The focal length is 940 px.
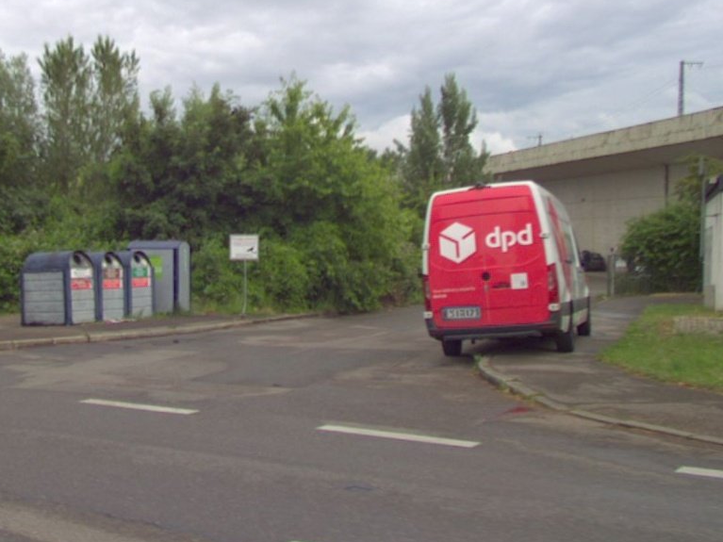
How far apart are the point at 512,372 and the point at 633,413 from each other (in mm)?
2796

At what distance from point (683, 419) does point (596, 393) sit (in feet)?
4.88

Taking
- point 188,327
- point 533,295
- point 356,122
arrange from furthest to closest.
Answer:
1. point 356,122
2. point 188,327
3. point 533,295

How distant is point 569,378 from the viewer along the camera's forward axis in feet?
39.1

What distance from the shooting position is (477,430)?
921cm

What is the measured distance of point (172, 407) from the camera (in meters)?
10.1

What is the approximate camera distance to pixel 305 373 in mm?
13805

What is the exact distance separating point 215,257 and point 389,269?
9.64 m

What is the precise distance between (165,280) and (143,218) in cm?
487

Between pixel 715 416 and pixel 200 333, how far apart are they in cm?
1270

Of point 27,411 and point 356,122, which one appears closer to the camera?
point 27,411

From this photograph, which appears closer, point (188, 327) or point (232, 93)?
point (188, 327)

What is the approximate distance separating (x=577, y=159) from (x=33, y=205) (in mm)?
58542

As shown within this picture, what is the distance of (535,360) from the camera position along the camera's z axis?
546 inches

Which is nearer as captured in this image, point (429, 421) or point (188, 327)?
point (429, 421)

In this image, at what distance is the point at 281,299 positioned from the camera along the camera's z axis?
27934 millimetres

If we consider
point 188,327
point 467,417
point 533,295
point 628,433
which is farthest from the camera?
point 188,327

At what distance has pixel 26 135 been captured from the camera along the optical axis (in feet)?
96.9

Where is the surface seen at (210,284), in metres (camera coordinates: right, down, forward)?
(-4.30, 0.37, 26.72)

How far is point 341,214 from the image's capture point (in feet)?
98.3

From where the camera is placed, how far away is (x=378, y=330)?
2297 centimetres

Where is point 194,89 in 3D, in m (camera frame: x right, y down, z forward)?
(-5.96, -6.37, 33.38)

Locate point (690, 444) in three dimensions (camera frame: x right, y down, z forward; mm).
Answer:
(2611, 1383, 8504)
